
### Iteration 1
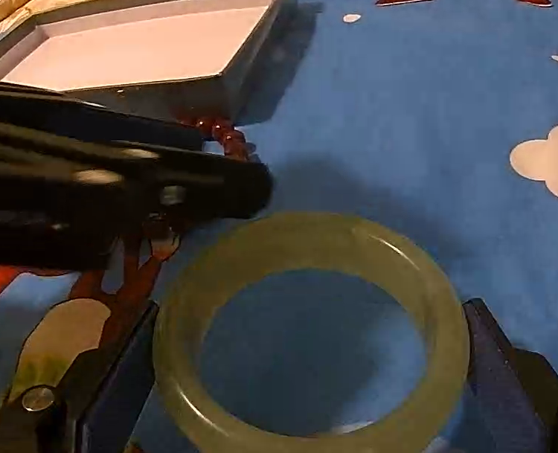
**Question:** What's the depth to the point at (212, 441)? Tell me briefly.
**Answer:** Maybe 8.9cm.


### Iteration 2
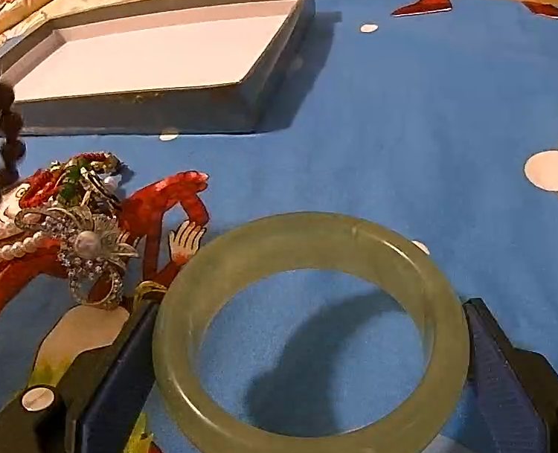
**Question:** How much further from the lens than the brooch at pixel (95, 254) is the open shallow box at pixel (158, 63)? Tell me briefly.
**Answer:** The open shallow box at pixel (158, 63) is 15.4cm farther back.

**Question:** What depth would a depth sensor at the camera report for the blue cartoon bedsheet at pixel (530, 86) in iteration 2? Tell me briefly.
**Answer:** Looks like 23.2cm.


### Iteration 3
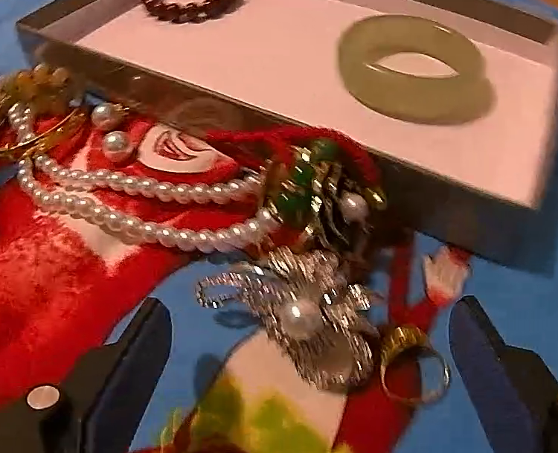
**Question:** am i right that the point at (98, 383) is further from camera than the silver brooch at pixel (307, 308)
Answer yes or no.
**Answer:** No.

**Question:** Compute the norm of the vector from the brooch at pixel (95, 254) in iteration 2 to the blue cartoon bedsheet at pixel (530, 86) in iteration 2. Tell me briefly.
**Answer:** Roughly 24.8cm in a straight line.

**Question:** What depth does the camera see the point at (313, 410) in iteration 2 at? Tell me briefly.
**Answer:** Depth: 13.7cm.


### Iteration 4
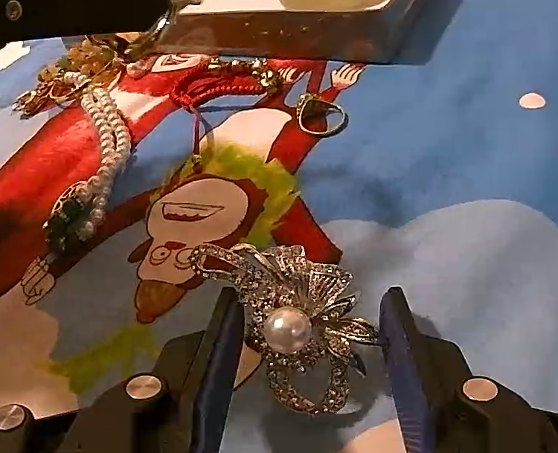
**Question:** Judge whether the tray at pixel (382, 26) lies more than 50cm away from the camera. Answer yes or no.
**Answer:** No.

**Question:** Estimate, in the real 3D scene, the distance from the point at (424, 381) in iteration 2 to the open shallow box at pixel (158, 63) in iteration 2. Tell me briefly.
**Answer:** That's roughly 31.1cm.

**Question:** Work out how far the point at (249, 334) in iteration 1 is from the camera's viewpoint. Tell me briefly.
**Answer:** 15.7cm or so.


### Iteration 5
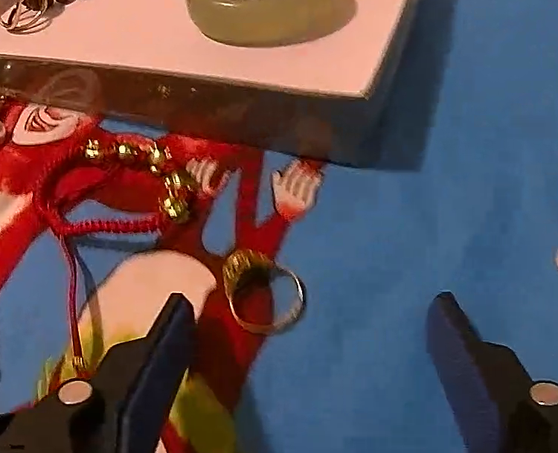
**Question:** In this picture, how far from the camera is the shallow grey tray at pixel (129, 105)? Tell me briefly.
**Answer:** It's about 17.0cm away.

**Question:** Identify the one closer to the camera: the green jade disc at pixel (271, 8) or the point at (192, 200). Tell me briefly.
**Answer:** The point at (192, 200) is in front.

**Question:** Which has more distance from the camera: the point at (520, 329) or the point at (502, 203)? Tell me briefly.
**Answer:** The point at (502, 203).

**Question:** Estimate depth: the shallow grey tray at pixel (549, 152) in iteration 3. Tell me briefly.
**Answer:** Roughly 15.3cm from the viewpoint.

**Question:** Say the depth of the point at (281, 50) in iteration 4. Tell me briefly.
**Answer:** I'd say 25.1cm.

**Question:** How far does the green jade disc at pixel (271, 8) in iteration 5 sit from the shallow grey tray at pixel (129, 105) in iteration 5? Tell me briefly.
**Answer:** Around 7.6cm, point to point.

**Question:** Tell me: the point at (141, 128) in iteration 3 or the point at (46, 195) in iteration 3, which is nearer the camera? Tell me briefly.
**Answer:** Pretty sure it's the point at (46, 195) in iteration 3.

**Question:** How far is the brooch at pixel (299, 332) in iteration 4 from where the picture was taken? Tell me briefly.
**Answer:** That's 10.6cm.

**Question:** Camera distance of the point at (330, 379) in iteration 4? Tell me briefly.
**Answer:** I'd estimate 11.7cm.

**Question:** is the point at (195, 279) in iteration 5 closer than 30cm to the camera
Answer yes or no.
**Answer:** Yes.

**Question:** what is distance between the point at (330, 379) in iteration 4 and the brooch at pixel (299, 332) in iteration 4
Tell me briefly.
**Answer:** Somewhere around 2.1cm.

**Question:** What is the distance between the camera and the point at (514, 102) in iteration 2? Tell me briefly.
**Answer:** 22.4cm.

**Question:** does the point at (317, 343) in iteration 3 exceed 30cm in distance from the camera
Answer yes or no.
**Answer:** No.

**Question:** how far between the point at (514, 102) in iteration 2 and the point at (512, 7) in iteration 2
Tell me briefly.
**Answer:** Close to 14.9cm.

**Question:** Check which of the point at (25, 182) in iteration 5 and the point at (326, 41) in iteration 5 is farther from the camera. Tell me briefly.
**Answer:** Probably the point at (326, 41) in iteration 5.

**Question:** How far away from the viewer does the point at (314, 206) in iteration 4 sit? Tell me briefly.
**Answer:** Depth: 17.1cm.

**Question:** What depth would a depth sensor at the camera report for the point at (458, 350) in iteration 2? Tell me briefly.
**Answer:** 9.6cm.

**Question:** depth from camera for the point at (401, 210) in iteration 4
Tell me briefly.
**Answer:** It's 16.0cm away.

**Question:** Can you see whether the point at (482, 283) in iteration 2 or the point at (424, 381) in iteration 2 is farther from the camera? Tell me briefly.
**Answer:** My answer is the point at (482, 283) in iteration 2.

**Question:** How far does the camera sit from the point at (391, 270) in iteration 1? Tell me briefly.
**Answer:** The camera is 12.2cm from the point at (391, 270) in iteration 1.

